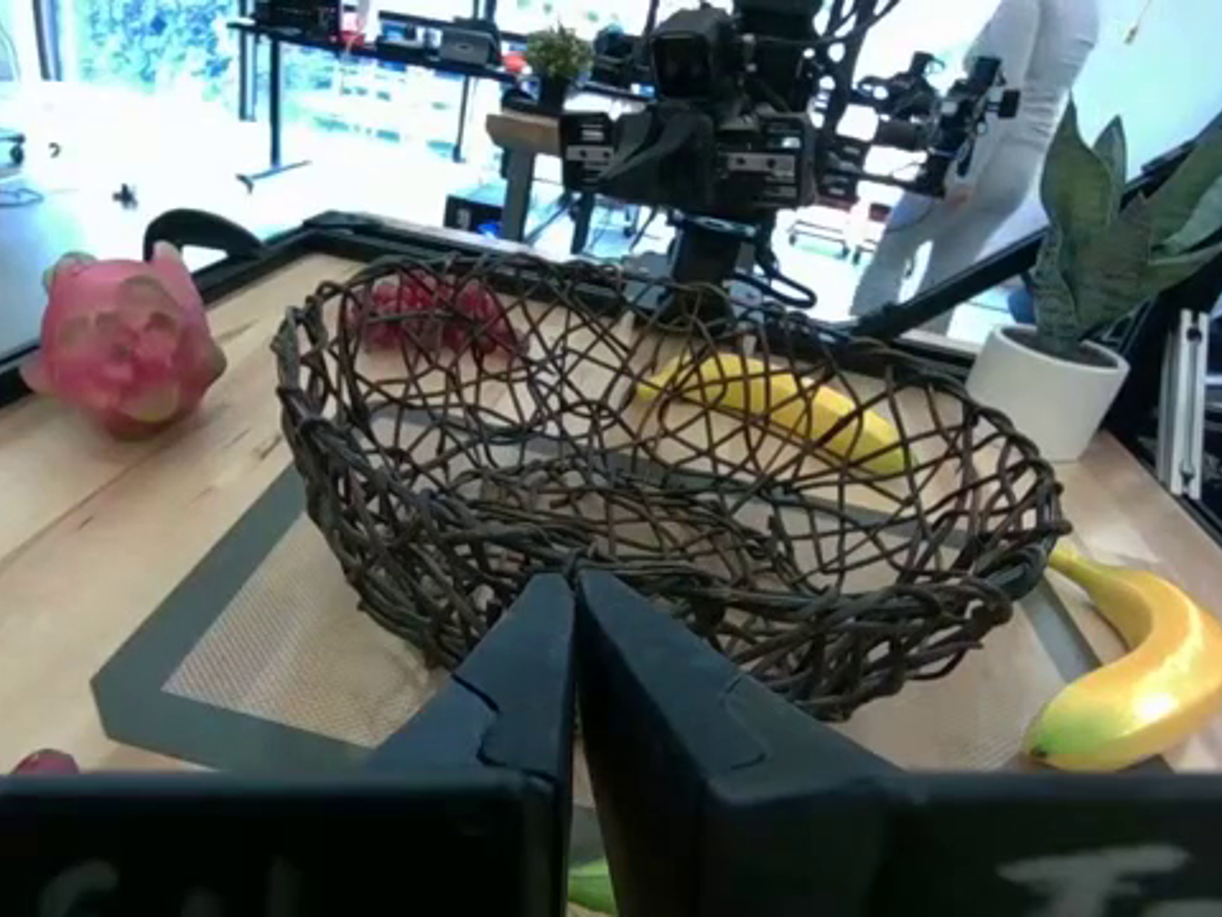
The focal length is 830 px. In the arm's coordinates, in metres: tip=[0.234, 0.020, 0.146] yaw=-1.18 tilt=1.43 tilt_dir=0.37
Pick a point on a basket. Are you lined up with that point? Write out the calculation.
Basket: pixel (523, 444)
Where the gripper would land, going straight down: below the image
Offset right in the image ≈ 0.031 m
Offset up in the image ≈ 0.355 m
Image right, in the arm's axes = (cos(yaw), sin(yaw)) = (cos(-1.18), sin(-1.18)) = (0.381, -0.925)
Image up, in the arm's axes = (-sin(yaw), cos(yaw)) = (0.925, 0.381)
Move = offset right * image right + offset up * image up = 0.031 * (0.381, -0.925) + 0.355 * (0.925, 0.381) = (0.340, 0.107) m
New position = tip + move = (0.234, 0.020) + (0.340, 0.107) = (0.574, 0.127) m
Length of the move = sqrt(0.340^2 + 0.107^2) = 0.356 m
Lined up (within 0.02 m)? 0.356 >= 0.02, so no
